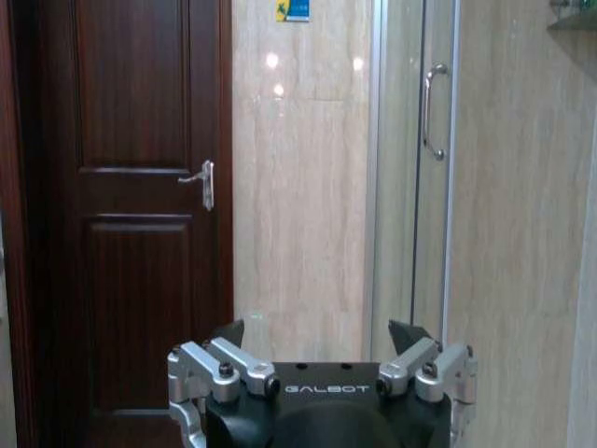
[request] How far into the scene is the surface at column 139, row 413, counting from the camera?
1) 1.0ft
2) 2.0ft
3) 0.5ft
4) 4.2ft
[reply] 4
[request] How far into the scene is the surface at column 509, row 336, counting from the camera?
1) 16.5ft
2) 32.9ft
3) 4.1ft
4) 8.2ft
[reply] 3
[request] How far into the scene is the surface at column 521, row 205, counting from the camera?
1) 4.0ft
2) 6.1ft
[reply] 1
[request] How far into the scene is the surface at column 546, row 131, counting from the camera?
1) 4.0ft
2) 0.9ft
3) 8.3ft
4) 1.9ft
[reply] 1
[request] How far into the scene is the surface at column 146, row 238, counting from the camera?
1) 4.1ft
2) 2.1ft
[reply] 1
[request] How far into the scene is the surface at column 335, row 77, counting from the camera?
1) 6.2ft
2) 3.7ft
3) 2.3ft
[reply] 2
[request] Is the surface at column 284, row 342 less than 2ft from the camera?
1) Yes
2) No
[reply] 2
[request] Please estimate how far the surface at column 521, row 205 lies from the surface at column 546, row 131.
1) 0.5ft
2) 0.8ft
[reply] 2
